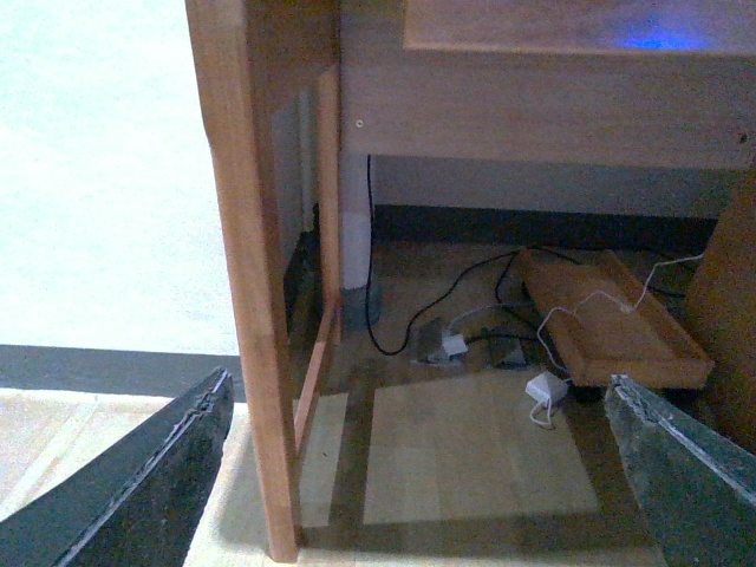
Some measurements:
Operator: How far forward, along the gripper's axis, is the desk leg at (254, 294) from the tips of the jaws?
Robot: 270 mm.
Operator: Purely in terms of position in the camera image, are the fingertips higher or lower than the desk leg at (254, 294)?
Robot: Lower.
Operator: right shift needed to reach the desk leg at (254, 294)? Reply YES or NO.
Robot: NO.
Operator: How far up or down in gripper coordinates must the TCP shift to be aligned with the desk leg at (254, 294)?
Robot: Down: 135 mm.
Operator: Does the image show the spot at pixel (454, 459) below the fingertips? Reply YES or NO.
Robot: YES.
